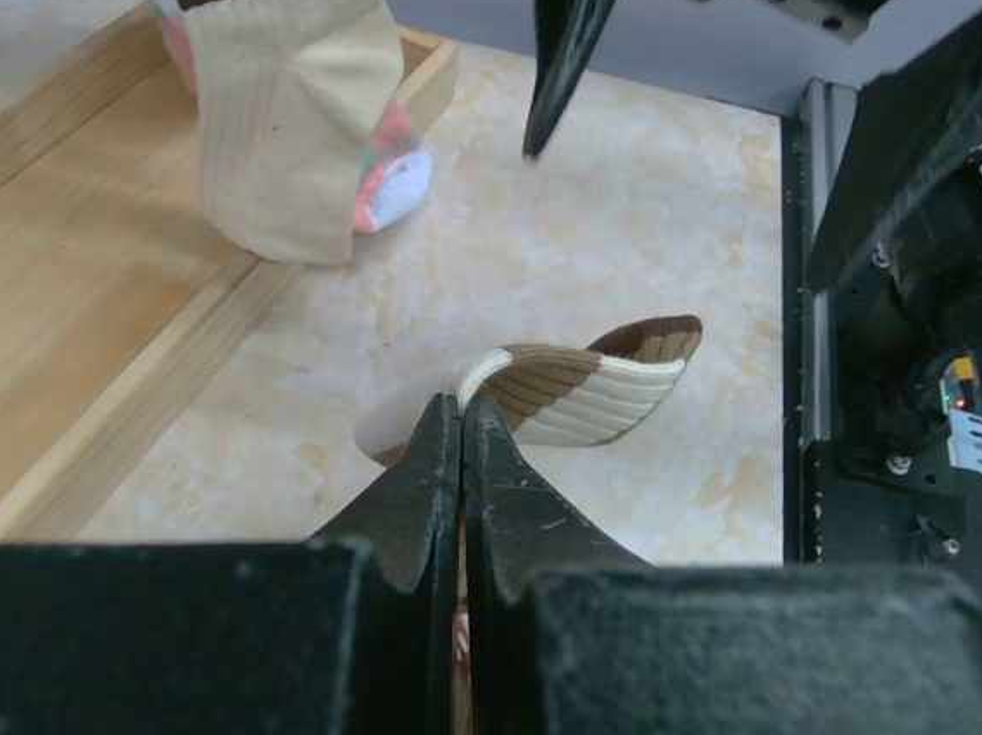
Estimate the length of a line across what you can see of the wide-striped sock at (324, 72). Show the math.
True size ≈ 8.5 cm
Endpoints: (197, 93), (400, 61)
Size in the image = √((400 − 197)² + (93 − 61)²) = 206 px
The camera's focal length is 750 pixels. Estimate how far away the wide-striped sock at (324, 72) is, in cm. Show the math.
Distance = focal length × true size / size in the image = 750 × 8.5 / 206 = 30.9 cm
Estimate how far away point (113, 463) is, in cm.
39.7
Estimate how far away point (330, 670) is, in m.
0.033
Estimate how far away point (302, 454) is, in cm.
43.3
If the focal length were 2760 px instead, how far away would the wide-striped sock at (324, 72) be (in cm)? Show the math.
Distance = focal length × true size / size in the image = 2760 × 8.5 / 206 = 113.9 cm
